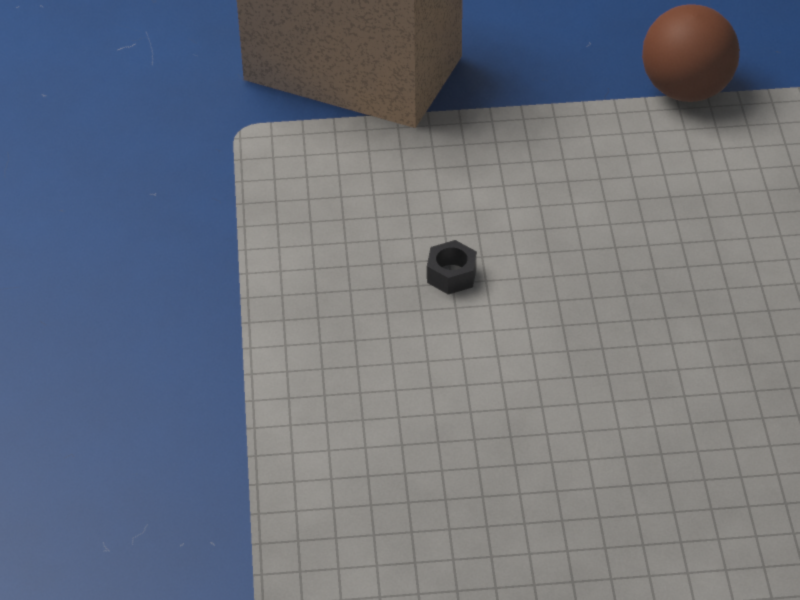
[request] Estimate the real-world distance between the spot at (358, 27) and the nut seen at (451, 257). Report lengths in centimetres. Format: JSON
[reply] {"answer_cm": 11.2}
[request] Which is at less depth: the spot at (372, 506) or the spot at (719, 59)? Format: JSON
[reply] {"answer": "spot at (372, 506)"}
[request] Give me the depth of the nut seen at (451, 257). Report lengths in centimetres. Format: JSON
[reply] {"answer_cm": 87.0}
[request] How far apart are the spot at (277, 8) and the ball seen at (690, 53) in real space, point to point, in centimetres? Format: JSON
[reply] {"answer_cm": 18.0}
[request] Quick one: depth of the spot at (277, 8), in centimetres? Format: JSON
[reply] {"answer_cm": 91.5}
